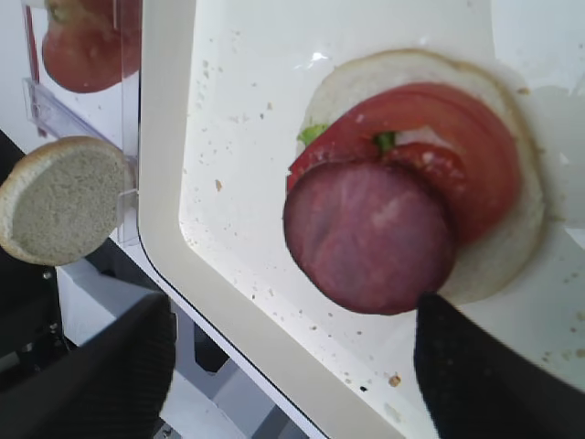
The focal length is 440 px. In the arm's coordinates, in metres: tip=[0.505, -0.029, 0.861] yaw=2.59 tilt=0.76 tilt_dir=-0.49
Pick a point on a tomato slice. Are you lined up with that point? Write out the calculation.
Tomato slice: at (457, 147)
Going straight down, the gripper lands at: (377, 271)
Gap right in the picture ≈ 0.013 m
Gap up in the picture ≈ 0.042 m
Picture right, in the arm's axes = (cos(yaw), sin(yaw)) = (cos(2.59), sin(2.59)) = (-0.852, 0.524)
Picture up, in the arm's axes = (-sin(yaw), cos(yaw)) = (-0.524, -0.852)
Move = gap right × picture right + gap up × picture up = 0.013 × (-0.852, 0.524) + 0.042 × (-0.524, -0.852) = (-0.033, -0.029) m
Goal = tip + move = (0.505, -0.029) + (-0.033, -0.029) = (0.472, -0.058) m
Length of the move = √((-0.033)² + (-0.029)²) = 0.044 m
Lined up (within 0.02 m)? 0.044 ≥ 0.02, so no
